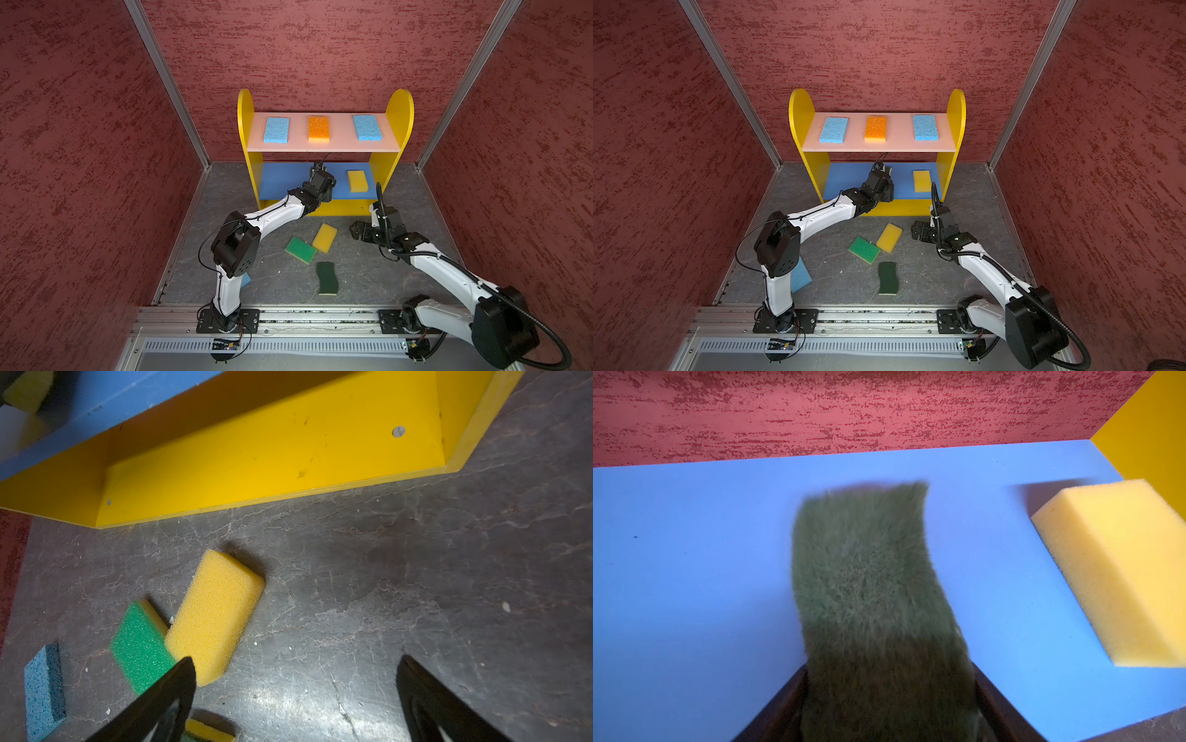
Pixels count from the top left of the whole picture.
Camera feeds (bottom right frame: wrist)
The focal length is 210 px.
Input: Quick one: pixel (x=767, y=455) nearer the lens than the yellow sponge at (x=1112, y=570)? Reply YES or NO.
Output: NO.
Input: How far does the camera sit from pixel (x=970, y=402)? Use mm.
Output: That's 325 mm.
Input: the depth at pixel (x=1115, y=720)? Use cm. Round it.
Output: It's roughly 11 cm from the lens.
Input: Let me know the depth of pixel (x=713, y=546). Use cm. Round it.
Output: Estimated at 13 cm.
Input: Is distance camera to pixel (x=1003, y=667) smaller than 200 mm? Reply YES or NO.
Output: YES.
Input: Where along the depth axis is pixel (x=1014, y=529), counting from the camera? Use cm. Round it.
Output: Around 15 cm.
